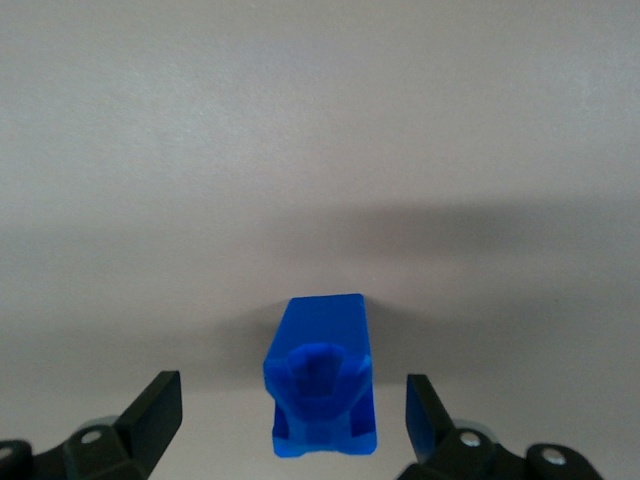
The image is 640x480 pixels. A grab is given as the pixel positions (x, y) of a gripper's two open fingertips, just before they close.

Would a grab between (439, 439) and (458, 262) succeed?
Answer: No

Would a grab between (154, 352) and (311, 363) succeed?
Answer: No

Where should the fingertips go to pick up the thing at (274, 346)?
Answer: [[254, 381], [394, 372]]

